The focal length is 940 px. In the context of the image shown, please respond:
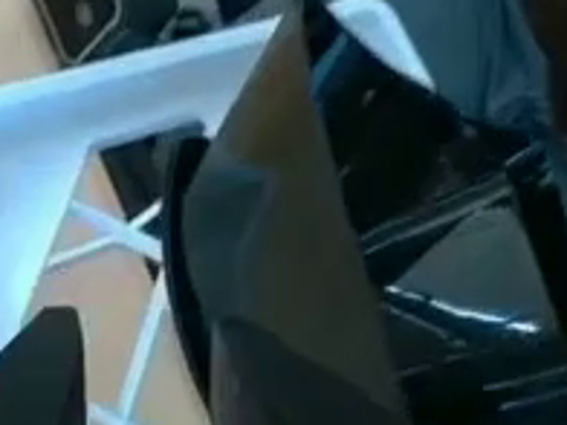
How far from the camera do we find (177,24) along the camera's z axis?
1.062 feet

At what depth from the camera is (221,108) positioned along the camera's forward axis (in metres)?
0.205

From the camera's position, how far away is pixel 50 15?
0.346 metres

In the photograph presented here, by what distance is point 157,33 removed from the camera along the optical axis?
1.067ft

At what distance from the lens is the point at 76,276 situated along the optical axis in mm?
331

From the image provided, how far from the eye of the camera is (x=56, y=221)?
0.575 feet

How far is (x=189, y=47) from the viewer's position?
19.6 cm
